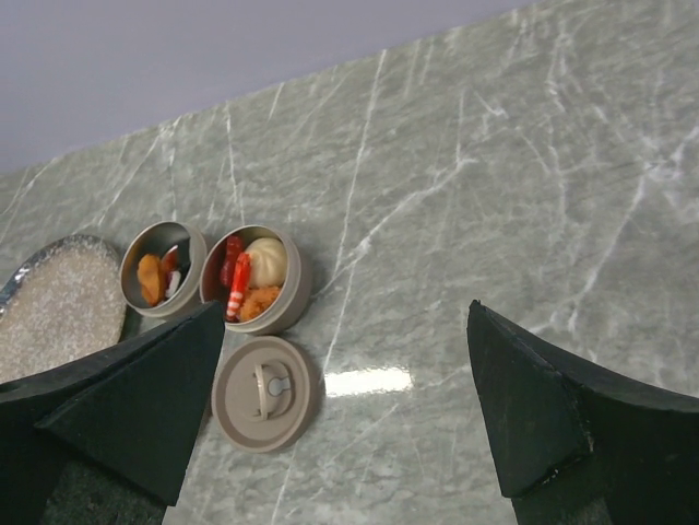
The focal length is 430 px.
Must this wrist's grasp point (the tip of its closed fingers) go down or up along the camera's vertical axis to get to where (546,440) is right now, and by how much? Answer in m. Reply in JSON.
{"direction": "down", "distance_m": 0.017}

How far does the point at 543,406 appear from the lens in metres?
0.087

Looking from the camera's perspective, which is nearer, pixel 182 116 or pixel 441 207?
pixel 441 207

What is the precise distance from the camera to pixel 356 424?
0.408 meters

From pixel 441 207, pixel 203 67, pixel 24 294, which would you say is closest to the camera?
pixel 441 207

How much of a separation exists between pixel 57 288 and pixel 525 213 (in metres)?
0.628

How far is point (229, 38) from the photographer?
1.784 feet

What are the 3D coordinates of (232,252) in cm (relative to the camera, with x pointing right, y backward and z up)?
(-13.6, -46.6, 0.9)

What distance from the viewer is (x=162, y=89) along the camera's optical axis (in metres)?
0.616

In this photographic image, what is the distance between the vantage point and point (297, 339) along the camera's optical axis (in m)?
0.460

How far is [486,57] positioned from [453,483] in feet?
1.486

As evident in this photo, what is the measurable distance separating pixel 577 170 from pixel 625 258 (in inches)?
3.88

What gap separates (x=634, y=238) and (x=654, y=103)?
144 mm

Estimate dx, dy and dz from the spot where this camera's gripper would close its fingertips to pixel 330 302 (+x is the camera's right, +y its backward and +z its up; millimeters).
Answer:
(-24, -312, -27)

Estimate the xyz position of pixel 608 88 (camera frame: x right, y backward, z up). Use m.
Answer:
(0.257, -0.435, 0.176)

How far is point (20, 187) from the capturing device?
741 millimetres

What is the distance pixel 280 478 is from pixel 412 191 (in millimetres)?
323

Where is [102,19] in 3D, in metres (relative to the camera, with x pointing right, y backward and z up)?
(-0.310, -0.515, 0.292)

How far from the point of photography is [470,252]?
42.7 centimetres

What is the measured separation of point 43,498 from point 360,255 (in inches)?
15.92

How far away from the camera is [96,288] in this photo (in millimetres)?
579

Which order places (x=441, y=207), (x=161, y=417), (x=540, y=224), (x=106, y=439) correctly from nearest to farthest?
(x=106, y=439) → (x=161, y=417) → (x=540, y=224) → (x=441, y=207)

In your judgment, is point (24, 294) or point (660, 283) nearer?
point (660, 283)

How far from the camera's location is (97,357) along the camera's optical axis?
95 millimetres

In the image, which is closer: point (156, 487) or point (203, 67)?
point (156, 487)

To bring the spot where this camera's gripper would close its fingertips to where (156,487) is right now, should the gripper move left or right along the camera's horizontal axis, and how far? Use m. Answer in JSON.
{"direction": "left", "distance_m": 0.043}

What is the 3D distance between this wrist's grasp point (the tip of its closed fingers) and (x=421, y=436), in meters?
0.282
